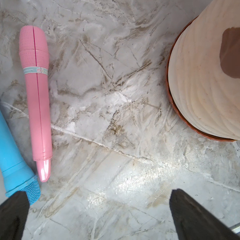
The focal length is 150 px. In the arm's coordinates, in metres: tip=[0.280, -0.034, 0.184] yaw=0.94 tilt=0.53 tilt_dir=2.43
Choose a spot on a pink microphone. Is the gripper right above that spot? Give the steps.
Pink microphone: pixel (37, 96)
Spot straight below the gripper: (95, 150)
Error right in the picture ≈ -0.093 m
Error up in the picture ≈ 0.086 m
Picture right, in the arm's axes = (cos(yaw), sin(yaw)) = (cos(0.94), sin(0.94)) = (0.590, 0.808)
Picture up, in the arm's axes = (-sin(yaw), cos(yaw)) = (-0.808, 0.590)
Move = error right × picture right + error up × picture up = -0.093 × (0.590, 0.808) + 0.086 × (-0.808, 0.590) = (-0.124, -0.024) m
Target = tip + move = (0.280, -0.034) + (-0.124, -0.024) = (0.156, -0.058) m
Distance to move = √((-0.124)² + (-0.024)²) = 0.126 m
Lined up (within 0.02 m)? 0.126 ≥ 0.02, so no
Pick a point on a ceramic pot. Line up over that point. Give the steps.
Ceramic pot: pixel (232, 114)
Spot straight below the gripper: (95, 150)
Error right in the picture ≈ 0.141 m
Error up in the picture ≈ 0.052 m
Picture right, in the arm's axes = (cos(yaw), sin(yaw)) = (cos(0.94), sin(0.94)) = (0.590, 0.808)
Picture up, in the arm's axes = (-sin(yaw), cos(yaw)) = (-0.808, 0.590)
Move = error right × picture right + error up × picture up = 0.141 × (0.590, 0.808) + 0.052 × (-0.808, 0.590) = (0.041, 0.145) m
Target = tip + move = (0.280, -0.034) + (0.041, 0.145) = (0.321, 0.111) m
Distance to move = √(0.041² + 0.145²) = 0.151 m
Lined up already (within 0.02 m)? 0.151 ≥ 0.02, so no
